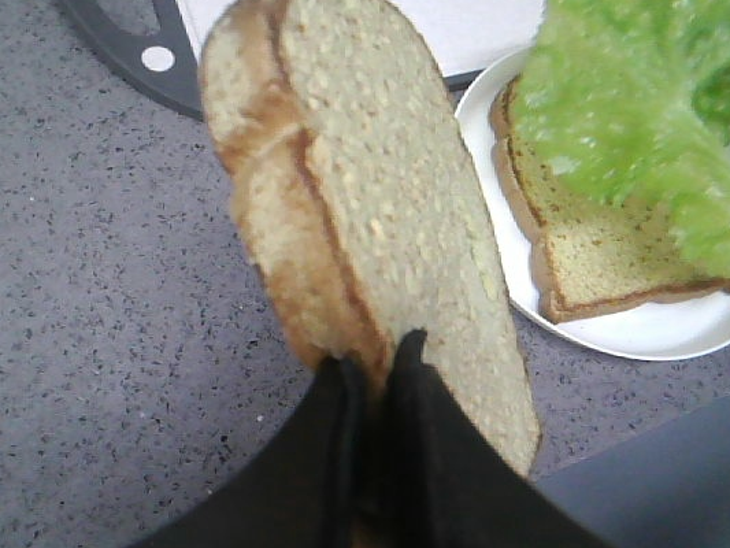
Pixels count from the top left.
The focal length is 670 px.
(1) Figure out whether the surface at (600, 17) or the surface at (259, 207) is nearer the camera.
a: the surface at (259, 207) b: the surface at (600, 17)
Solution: a
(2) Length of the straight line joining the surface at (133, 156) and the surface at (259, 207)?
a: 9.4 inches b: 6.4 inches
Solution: a
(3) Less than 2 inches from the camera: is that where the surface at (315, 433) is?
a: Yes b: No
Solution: b
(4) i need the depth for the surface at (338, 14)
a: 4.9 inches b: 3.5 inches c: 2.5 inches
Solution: a
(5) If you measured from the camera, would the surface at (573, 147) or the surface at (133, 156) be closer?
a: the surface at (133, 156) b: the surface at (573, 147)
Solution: b
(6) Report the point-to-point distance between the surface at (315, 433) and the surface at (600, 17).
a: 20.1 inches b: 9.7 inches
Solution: b
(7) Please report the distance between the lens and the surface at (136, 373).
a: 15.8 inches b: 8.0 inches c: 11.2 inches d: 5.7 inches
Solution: c
